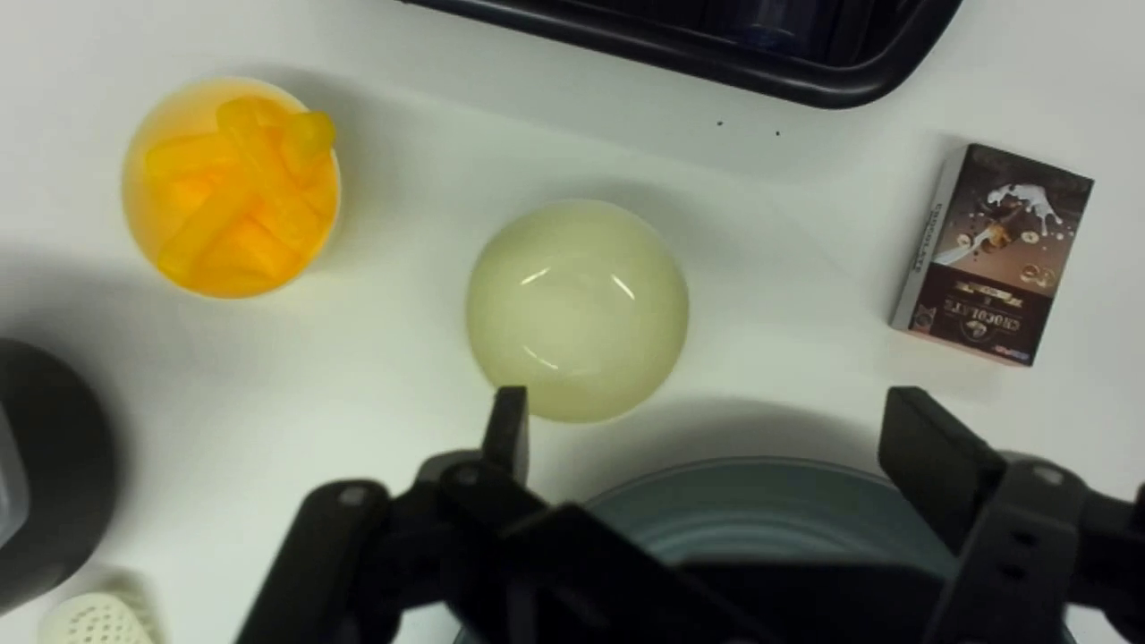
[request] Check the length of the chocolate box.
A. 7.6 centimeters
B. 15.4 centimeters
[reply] A
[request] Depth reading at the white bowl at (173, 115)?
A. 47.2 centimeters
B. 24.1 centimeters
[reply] B
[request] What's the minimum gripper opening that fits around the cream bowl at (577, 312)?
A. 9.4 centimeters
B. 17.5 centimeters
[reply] A
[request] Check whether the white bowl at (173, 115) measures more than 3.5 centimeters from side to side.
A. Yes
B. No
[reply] A
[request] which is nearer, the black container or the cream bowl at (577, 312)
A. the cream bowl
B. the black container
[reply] B
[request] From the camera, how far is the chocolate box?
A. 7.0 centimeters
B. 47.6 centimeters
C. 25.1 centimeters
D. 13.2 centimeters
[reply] C
